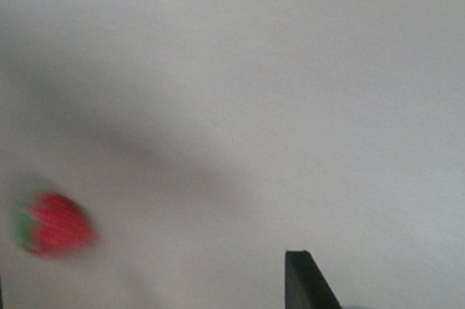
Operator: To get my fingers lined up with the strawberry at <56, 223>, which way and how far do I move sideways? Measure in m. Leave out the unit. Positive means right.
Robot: -0.05
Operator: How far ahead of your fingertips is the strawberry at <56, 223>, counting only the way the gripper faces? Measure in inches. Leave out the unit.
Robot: 3
